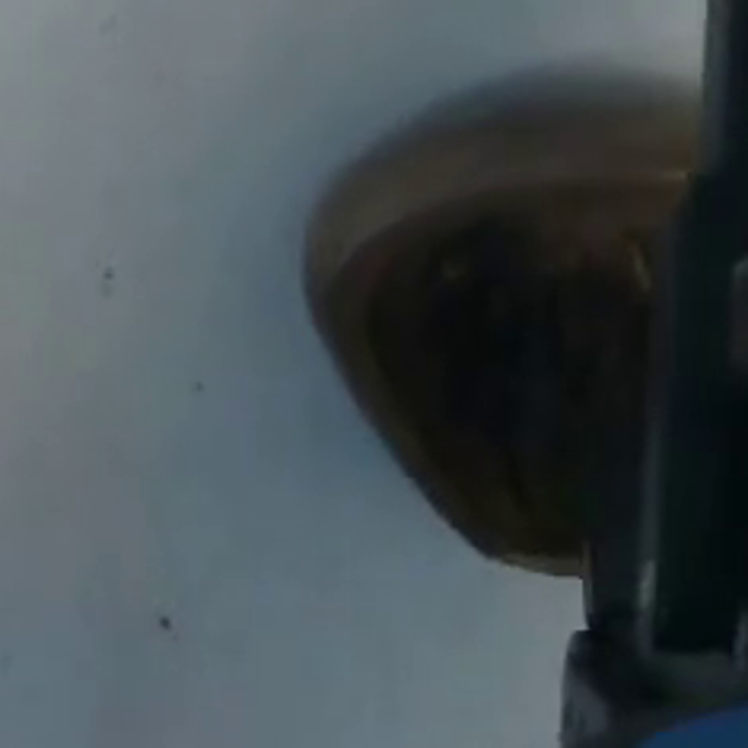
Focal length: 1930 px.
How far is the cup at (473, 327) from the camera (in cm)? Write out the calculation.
Actual size ≈ 7.2 cm
Opposite edges: (435, 507), (525, 81)
Apparent size = √((525 - 435)² + (507 - 81)²) = 435 px
Depth = focal length · actual size / apparent size = 1930 · 7.2 / 435 = 31.9 cm
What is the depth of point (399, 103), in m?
0.29
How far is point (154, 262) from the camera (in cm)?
30.9
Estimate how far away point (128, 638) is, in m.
0.37
